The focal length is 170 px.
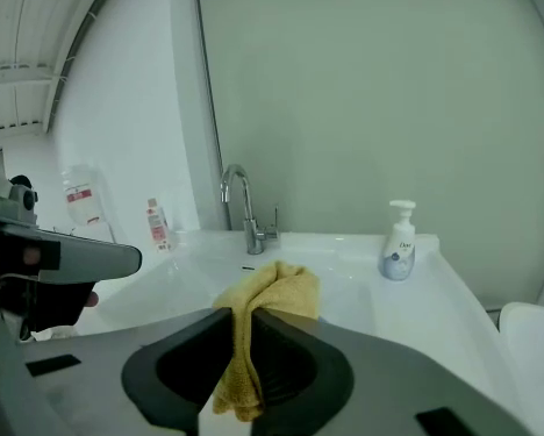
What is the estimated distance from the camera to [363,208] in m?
0.580

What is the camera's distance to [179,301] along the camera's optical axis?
19.38 inches

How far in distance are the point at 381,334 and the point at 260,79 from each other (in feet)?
2.672

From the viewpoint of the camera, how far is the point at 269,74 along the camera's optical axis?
0.564 m

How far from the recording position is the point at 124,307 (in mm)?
356

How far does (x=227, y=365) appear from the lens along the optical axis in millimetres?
88

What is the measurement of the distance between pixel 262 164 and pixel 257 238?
31.6 cm

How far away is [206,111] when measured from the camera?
2.207 feet

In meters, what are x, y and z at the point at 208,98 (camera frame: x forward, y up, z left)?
(0.670, 0.542, 0.264)

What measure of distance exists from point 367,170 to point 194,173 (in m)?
0.620

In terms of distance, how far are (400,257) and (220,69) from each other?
2.986ft

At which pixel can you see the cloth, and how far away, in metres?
(276, 290), 0.113 metres

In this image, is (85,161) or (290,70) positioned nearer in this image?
(290,70)

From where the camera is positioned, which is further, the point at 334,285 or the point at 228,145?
the point at 228,145

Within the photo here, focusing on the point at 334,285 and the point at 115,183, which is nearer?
the point at 334,285

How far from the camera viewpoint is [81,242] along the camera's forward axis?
7.5 centimetres

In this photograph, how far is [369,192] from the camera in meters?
0.562

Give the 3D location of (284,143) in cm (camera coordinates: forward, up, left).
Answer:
(62.0, 26.9, -4.9)
